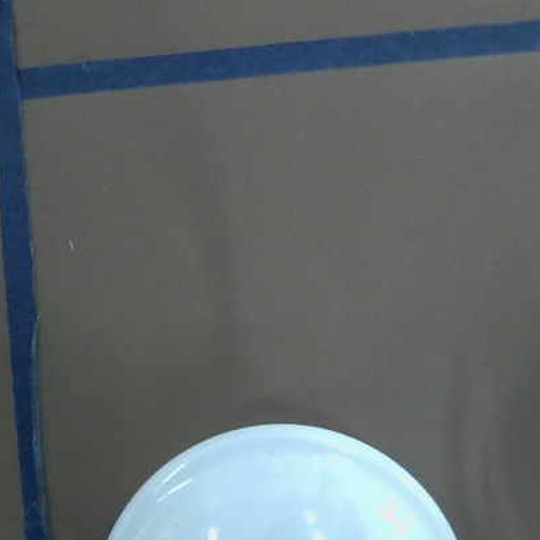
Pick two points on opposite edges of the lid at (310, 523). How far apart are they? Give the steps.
Real span: about 9.9 cm
Opposite edges: (115, 523), (448, 523)
Span in pixels = 448 - 115 = 333 px
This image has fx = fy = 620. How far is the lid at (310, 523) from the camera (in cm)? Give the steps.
Distance from the camera = focal length * real span / span in pixels = 620 * 9.9 / 333 = 18.4 cm
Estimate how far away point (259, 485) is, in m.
0.185
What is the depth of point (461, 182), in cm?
19.4
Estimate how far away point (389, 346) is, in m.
0.193
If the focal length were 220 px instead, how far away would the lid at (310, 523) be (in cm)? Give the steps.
Distance from the camera = focal length * real span / span in pixels = 220 * 9.9 / 333 = 6.5 cm
